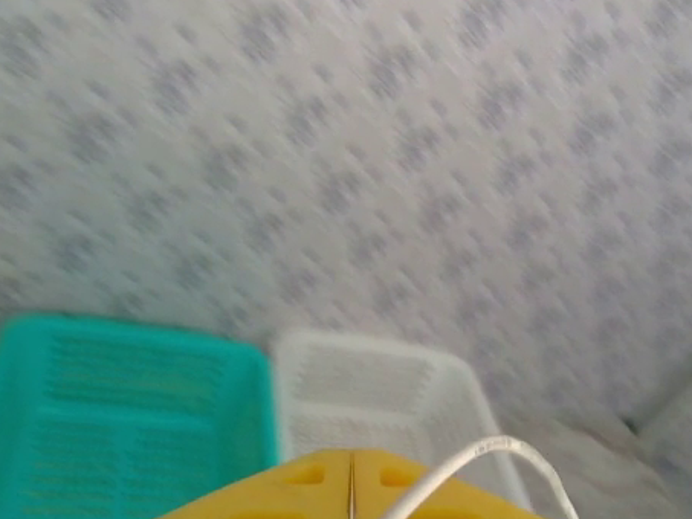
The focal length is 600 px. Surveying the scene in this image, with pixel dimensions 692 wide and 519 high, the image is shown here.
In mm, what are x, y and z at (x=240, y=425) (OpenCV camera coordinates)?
(-111, 174, 627)

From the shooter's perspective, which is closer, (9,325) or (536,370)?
(9,325)

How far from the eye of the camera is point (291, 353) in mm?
689

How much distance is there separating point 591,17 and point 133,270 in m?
0.498

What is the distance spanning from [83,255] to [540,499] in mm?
628

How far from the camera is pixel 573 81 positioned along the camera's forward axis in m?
0.571

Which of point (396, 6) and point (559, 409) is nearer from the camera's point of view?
point (396, 6)

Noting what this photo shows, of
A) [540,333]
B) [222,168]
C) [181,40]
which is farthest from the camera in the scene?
[540,333]

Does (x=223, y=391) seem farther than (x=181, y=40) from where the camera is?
Yes

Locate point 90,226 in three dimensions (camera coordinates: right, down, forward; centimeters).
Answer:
(-24.2, -3.1, 56.5)

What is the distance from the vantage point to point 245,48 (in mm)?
488

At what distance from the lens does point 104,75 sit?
48.0cm

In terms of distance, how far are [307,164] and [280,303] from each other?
0.181m

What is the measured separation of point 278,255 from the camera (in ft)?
2.083

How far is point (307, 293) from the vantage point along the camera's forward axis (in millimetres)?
678

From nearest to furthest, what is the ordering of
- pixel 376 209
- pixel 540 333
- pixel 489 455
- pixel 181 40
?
pixel 181 40
pixel 376 209
pixel 489 455
pixel 540 333

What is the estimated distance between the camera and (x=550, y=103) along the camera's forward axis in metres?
0.581

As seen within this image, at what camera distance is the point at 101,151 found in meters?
0.521

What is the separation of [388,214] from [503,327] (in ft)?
0.869

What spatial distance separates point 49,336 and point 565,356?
0.669m

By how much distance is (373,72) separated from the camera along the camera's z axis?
52.4cm

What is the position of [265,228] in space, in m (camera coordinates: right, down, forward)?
(-0.082, -0.032, 0.608)

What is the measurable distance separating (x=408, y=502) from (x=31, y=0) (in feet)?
1.599
